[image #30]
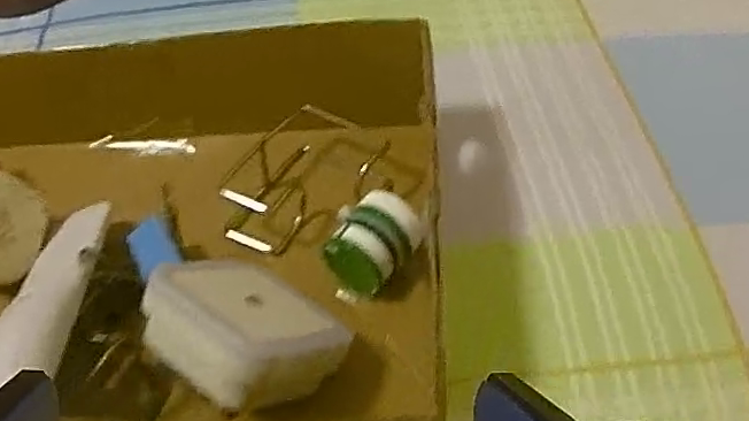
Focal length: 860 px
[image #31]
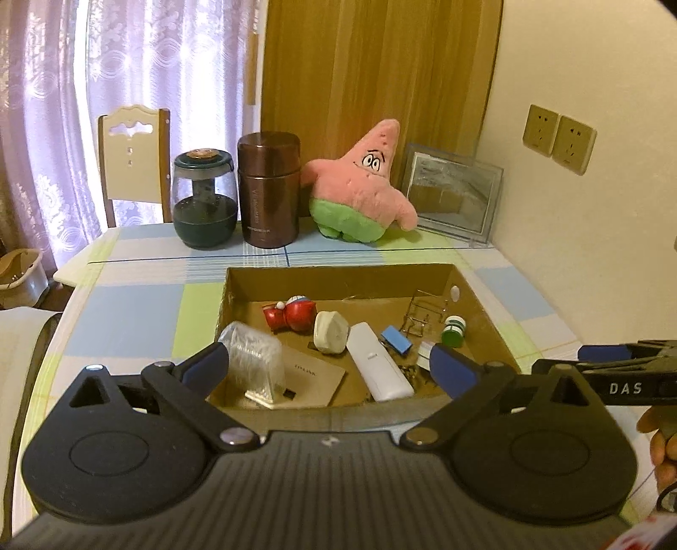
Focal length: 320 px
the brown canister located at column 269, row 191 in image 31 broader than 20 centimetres no
